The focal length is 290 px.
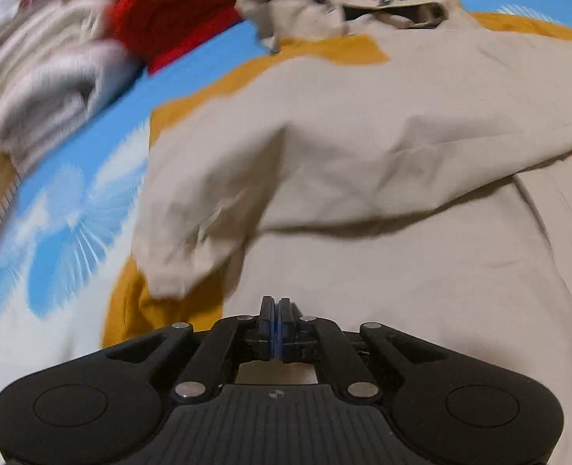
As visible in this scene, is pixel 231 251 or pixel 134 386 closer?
pixel 134 386

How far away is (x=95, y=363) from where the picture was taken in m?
0.056

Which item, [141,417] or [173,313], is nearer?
[141,417]

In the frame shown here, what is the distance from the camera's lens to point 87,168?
0.428m

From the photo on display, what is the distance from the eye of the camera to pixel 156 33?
1.546ft

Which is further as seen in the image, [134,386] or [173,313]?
[173,313]

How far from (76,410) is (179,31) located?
675 millimetres

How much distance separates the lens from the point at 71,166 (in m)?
0.478

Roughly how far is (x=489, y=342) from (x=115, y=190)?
16.32 inches

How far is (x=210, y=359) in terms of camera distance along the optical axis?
0.069 m

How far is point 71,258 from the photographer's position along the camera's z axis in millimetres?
301

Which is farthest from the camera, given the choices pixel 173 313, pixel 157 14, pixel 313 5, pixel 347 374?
pixel 157 14

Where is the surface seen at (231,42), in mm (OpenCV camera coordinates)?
(-105, -376, 484)

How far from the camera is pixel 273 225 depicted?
19.4 centimetres

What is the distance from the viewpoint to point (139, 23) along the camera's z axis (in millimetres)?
431

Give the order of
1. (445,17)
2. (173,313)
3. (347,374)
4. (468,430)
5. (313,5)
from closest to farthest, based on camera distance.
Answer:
1. (468,430)
2. (347,374)
3. (173,313)
4. (445,17)
5. (313,5)

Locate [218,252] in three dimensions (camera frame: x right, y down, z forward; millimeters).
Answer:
(-44, 13, 186)

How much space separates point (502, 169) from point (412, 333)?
0.119 metres

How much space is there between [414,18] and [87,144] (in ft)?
2.094

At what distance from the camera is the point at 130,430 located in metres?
0.039

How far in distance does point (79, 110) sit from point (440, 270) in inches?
30.14

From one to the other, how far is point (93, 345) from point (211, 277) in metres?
0.152

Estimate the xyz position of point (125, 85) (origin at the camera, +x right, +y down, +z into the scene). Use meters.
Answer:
(-0.405, -0.376, 0.589)
